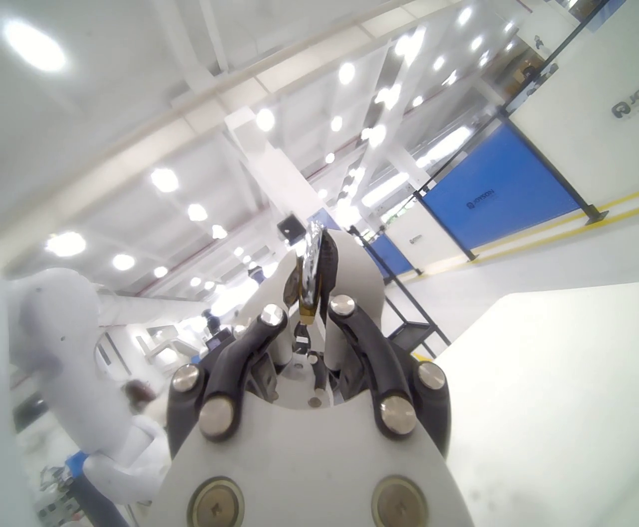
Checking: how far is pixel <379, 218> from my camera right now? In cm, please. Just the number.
553.0
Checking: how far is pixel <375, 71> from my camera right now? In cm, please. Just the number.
333.1
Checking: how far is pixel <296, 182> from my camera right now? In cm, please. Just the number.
261.1
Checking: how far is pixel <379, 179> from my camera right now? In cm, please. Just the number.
550.1
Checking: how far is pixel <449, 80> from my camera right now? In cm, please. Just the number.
425.3
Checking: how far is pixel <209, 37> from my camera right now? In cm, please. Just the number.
207.3
